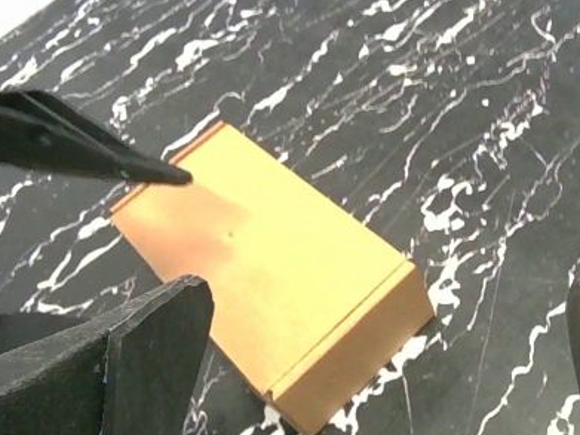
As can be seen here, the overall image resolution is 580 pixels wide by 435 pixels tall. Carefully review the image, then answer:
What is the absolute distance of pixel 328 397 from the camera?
12.49 inches

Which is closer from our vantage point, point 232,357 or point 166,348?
point 166,348

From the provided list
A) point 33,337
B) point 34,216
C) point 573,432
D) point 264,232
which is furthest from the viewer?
point 34,216

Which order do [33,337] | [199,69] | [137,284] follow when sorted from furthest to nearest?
[199,69] → [137,284] → [33,337]

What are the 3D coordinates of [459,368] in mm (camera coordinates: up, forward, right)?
(-77, 317, 85)

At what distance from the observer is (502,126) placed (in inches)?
15.96

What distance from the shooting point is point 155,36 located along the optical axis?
0.64m

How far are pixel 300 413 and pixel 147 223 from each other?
15.2cm

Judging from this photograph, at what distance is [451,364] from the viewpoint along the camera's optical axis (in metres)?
0.32

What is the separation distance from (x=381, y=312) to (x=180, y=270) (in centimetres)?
11.5

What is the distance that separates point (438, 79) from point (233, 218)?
19.1 cm

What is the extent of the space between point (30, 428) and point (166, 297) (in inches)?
1.85

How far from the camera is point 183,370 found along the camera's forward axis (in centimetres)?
13.9

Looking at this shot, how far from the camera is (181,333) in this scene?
0.14 m

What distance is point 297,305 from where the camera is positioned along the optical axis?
31.8 centimetres

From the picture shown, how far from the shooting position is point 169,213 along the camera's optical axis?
0.39 meters

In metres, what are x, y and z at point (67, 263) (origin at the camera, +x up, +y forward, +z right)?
(-0.032, 0.481, -0.149)

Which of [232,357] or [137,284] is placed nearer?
[232,357]

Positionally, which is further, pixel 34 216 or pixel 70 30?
pixel 70 30

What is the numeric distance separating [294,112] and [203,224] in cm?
15.3

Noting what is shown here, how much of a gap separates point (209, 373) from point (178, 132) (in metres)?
0.22

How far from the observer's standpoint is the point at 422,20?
50.8 centimetres

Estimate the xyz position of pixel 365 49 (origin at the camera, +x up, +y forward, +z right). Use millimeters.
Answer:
(134, 510, 61)
